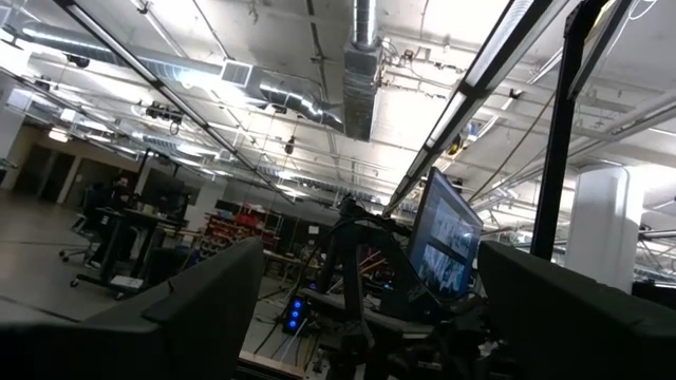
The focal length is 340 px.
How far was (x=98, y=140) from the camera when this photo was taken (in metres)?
4.692

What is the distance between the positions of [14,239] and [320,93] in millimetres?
3488

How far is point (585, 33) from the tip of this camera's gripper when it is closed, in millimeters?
883

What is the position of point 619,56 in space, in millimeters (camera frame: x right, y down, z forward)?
(1713, -841, 2081)

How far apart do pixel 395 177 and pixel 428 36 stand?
2520 millimetres

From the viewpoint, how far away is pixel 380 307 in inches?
42.80

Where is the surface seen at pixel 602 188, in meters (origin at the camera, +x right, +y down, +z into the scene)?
(2.329, -0.041, 3.013)

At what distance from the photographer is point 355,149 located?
4367 millimetres

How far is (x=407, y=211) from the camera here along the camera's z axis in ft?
14.629

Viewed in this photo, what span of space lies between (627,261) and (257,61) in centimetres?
362.9

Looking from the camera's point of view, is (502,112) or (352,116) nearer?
(502,112)

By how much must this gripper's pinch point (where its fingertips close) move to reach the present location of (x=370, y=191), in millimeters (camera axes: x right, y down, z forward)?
(402, -40, 4755)

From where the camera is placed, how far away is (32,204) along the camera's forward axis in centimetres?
458.9

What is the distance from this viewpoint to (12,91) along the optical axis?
168.79 inches

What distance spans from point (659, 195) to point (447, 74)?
103.71 inches

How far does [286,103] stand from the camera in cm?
320.7

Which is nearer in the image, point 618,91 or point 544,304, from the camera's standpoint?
point 544,304

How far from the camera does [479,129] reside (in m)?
3.124

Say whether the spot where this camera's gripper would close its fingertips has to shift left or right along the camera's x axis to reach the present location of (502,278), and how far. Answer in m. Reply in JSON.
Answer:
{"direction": "right", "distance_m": 0.034}

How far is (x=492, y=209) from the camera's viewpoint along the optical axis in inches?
170.77

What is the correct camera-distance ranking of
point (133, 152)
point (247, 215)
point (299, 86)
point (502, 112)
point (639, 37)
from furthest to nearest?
point (133, 152) > point (247, 215) > point (299, 86) > point (502, 112) > point (639, 37)

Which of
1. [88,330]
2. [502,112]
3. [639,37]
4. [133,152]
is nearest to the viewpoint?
[88,330]

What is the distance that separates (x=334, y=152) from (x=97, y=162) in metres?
3.279

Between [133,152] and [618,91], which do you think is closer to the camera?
[618,91]

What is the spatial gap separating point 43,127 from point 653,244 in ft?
26.056

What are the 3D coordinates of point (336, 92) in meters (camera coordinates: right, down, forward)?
(-0.045, -0.961, 3.262)

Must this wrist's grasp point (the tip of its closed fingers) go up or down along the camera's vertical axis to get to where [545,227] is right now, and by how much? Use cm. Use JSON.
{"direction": "down", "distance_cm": 4.7}
